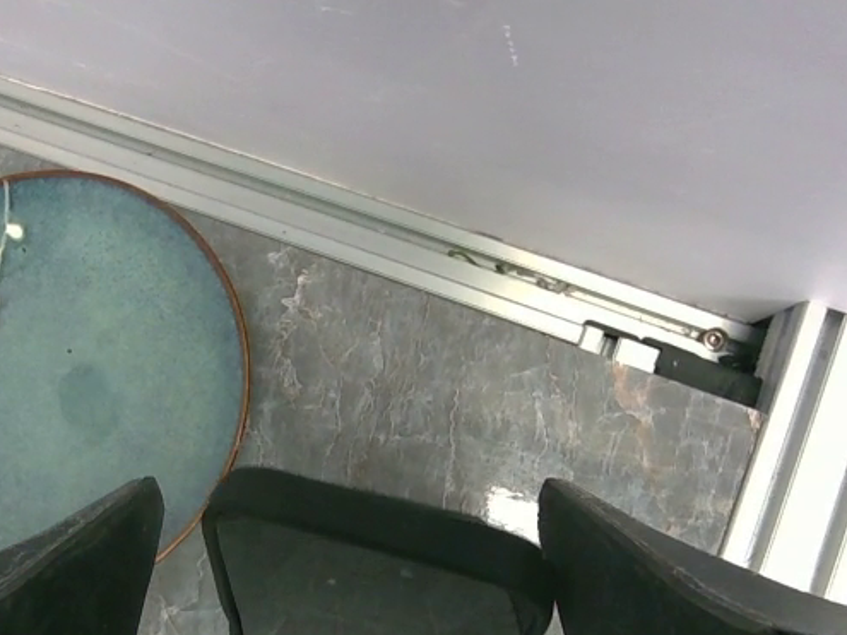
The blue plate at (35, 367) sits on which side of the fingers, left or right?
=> Left.
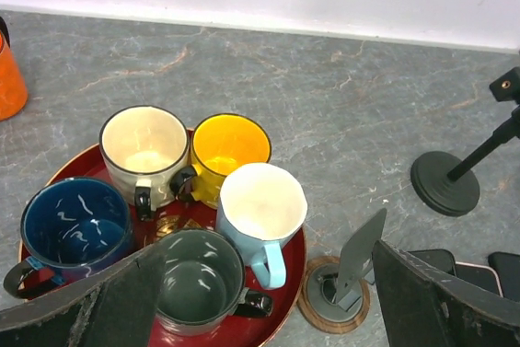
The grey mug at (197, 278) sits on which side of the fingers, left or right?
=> Left.
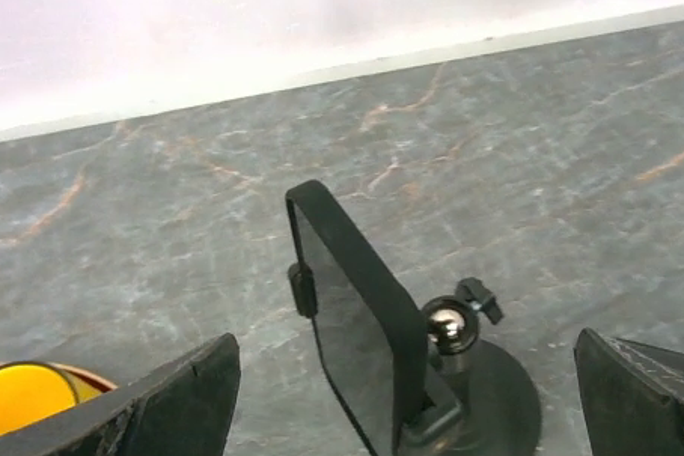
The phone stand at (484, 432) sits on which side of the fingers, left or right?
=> Right.
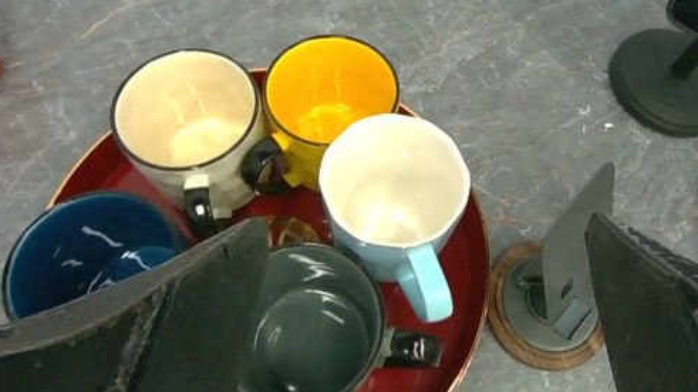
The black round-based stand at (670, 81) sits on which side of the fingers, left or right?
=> Right.
